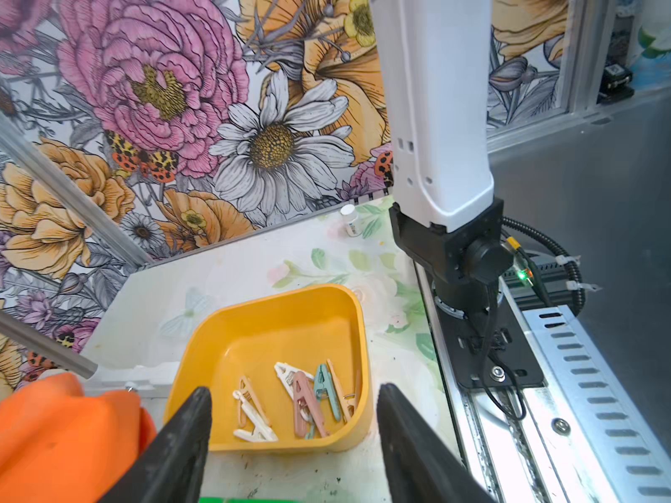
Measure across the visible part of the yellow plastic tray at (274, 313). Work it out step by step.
Real span ≈ 17.2 cm
Opposite edges: (266, 297), (269, 452)
Span in the image = √((269 − 266)² + (452 − 297)²) = 155 px
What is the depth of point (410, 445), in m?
0.07
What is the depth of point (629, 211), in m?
0.32
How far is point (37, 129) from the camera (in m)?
0.60
